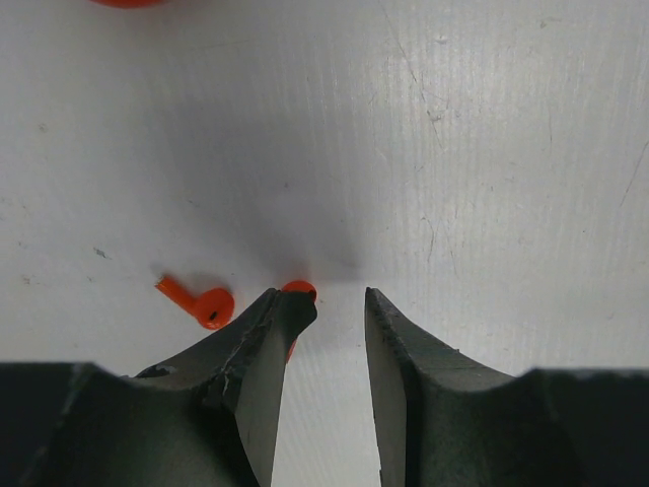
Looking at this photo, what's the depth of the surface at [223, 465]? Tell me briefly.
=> 0.070 metres.
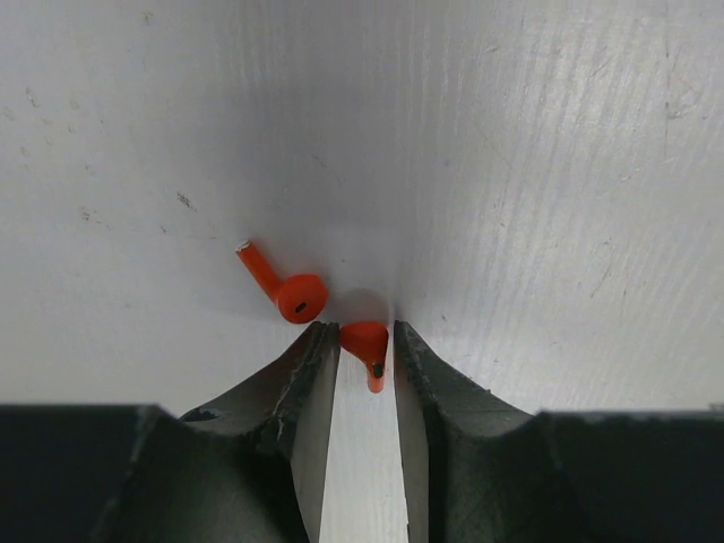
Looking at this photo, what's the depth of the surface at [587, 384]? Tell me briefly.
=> 0.155 metres.
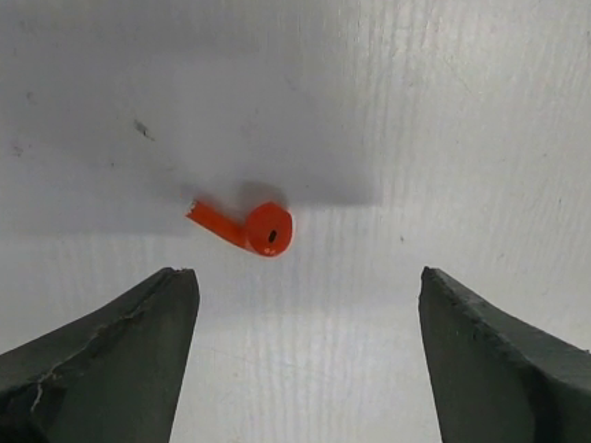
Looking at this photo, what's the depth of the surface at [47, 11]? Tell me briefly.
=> 0.135 metres.
